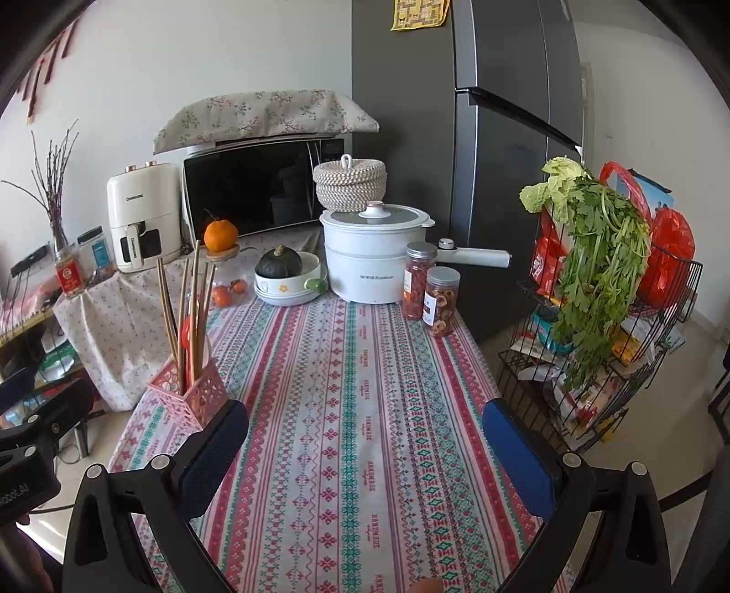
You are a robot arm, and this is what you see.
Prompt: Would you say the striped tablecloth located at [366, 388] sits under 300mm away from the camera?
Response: nope

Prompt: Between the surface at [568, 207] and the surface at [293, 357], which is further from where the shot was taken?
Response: the surface at [293, 357]

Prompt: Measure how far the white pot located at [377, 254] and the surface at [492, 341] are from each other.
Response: ~672mm

